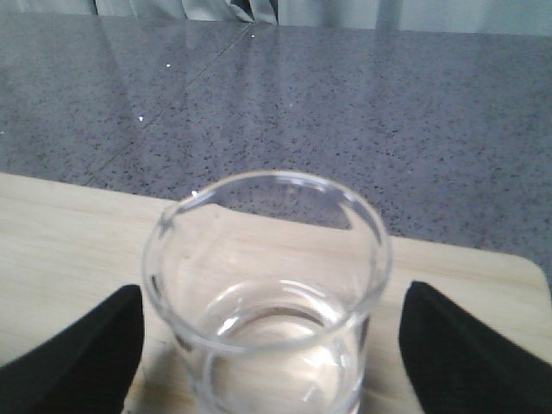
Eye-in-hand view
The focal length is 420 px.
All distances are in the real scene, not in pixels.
Between point x=283, y=191 and point x=81, y=323, what's the distance?
=> Approximately 0.148 meters
Roughly how far is point x=486, y=177 from point x=354, y=190 in the actual scene?
=> Approximately 0.073 meters
is the camera less than 0.09 meters away from point x=517, y=371
=> Yep
Which one is closer up, point x=9, y=373 or point x=486, y=177?
=> Point x=9, y=373
Report the point-to-point distance between point x=9, y=373 and point x=239, y=229.
=> Approximately 0.111 meters
what depth is point x=283, y=191 at
=> Approximately 0.229 meters
Guess how far point x=239, y=229 is from the lens.
=> Approximately 0.179 meters
